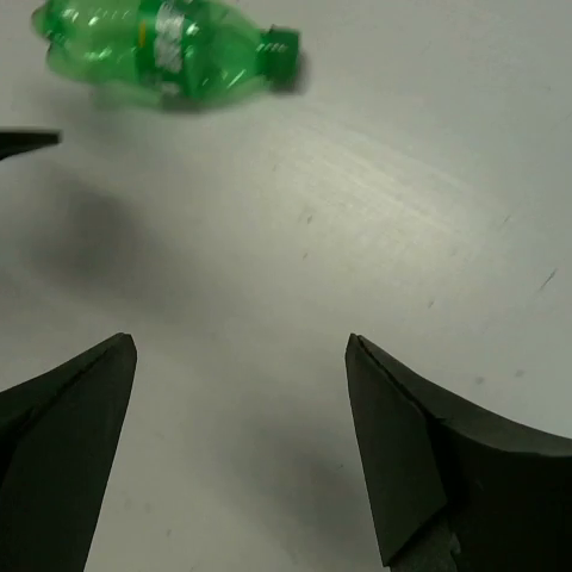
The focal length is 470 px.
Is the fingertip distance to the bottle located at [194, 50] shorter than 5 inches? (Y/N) N
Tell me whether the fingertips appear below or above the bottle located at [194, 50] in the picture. below
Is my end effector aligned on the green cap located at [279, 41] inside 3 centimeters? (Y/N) Y
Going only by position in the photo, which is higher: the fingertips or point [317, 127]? point [317, 127]
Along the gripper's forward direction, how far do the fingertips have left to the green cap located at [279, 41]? 8.3 inches
